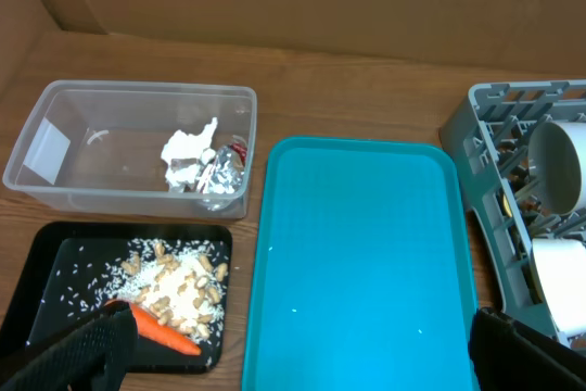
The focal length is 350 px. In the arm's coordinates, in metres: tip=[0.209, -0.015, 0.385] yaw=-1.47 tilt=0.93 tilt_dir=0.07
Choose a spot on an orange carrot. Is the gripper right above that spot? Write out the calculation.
Orange carrot: at (162, 335)
Going straight down, the gripper lands at: (286, 363)
Offset right in the image ~ -0.157 m
Offset up in the image ~ 0.029 m
Image right, in the arm's axes = (cos(yaw), sin(yaw)) = (cos(-1.47), sin(-1.47)) = (0.101, -0.995)
Image up, in the arm's axes = (-sin(yaw), cos(yaw)) = (0.995, 0.101)
Move = offset right * image right + offset up * image up = -0.157 * (0.101, -0.995) + 0.029 * (0.995, 0.101) = (0.013, 0.159) m
New position = tip + move = (0.209, -0.015) + (0.013, 0.159) = (0.222, 0.144) m
Length of the move = sqrt(0.013**2 + 0.159**2) = 0.160 m
Lined up (within 0.02 m)? 0.160 >= 0.02, so no
